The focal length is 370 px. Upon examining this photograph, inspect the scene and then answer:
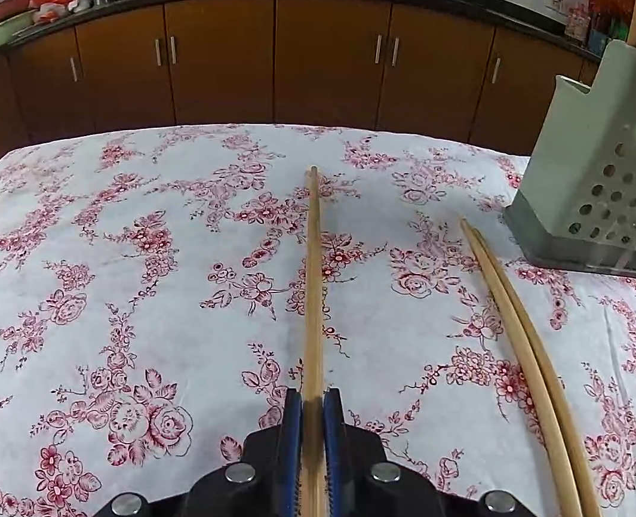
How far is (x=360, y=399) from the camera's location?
12.8 cm

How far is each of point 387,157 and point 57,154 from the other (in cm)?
28.5

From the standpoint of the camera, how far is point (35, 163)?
0.257 meters

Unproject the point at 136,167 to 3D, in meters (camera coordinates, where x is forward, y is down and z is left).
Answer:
(0.238, -0.069, 0.129)

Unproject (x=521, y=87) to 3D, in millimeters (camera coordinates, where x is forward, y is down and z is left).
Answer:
(1140, -677, -763)

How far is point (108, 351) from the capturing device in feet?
0.434

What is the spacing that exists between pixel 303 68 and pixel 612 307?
4.012ft

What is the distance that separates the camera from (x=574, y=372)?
0.458ft

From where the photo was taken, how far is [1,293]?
14.8cm

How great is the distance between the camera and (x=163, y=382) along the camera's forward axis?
125 mm

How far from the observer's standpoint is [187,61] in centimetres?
111.2

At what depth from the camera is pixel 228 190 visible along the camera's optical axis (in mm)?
217

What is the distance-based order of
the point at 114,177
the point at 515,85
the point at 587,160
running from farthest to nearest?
the point at 515,85, the point at 114,177, the point at 587,160

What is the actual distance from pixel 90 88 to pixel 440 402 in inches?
60.90

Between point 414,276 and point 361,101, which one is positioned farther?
point 361,101

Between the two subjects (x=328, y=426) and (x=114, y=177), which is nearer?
(x=328, y=426)

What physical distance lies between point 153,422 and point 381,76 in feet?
4.275

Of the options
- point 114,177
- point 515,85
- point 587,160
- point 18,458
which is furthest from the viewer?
point 515,85

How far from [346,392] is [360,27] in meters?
1.246

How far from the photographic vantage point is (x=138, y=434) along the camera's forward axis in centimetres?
10.9

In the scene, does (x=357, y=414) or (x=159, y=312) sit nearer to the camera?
(x=357, y=414)

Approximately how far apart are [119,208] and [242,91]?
1166 millimetres

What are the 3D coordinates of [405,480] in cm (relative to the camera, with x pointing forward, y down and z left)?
(6.6, 4.6, -1.9)
